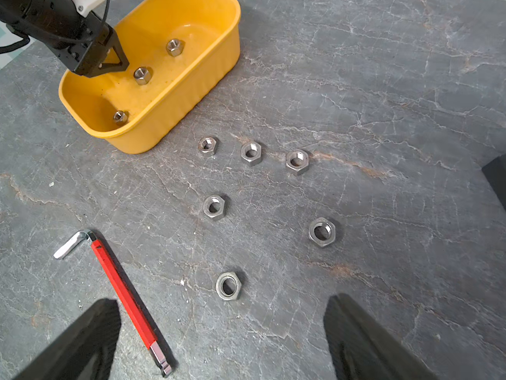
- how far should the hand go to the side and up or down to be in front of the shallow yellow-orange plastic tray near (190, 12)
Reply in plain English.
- In the wrist camera view, aligning the jaws with the shallow yellow-orange plastic tray takes a move of 55 mm to the left and 116 mm up.
